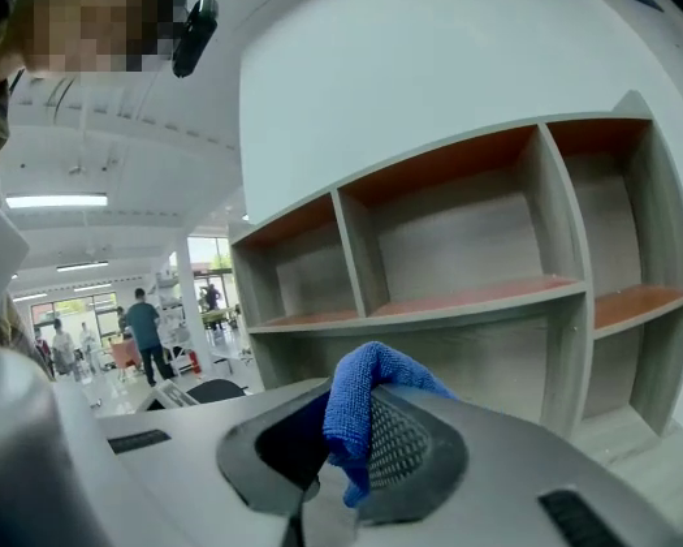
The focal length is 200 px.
**Question:** Between the spot at pixel [380, 326] and the spot at pixel [418, 306], what's the distance? Answer in cm. Format: JSON
**Answer:** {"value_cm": 13.4}

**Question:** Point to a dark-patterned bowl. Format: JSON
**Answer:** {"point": null}

**Question:** Depth of the spot at pixel [407, 287] from the viewer? Answer in cm. Format: JSON
**Answer:** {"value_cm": 37.9}

